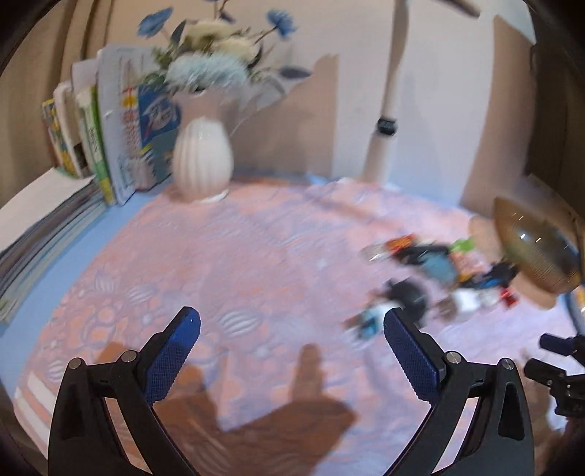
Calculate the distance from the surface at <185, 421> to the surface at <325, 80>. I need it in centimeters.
approximately 49.3 cm
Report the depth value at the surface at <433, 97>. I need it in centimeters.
approximately 30.0 cm
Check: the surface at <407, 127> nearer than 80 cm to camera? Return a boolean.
true
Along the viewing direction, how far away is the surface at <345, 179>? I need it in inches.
approximately 14.5 in
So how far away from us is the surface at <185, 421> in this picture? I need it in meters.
approximately 0.096 m
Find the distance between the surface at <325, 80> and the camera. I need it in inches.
approximately 13.0 in
